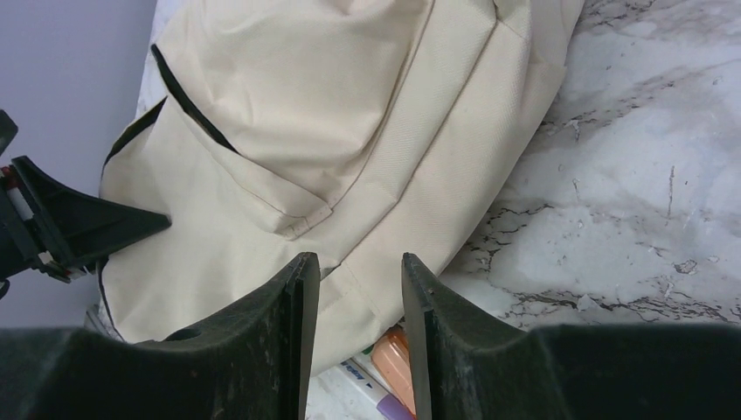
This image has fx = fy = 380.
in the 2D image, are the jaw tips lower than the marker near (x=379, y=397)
No.

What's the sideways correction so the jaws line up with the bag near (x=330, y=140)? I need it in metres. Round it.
0.02m left to line up with the bag near (x=330, y=140).

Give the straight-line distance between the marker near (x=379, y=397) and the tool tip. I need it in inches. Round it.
6in, roughly.

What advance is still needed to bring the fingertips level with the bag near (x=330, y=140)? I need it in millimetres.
98mm or so.

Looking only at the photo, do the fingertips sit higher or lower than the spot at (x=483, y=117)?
The fingertips are lower in the photo.

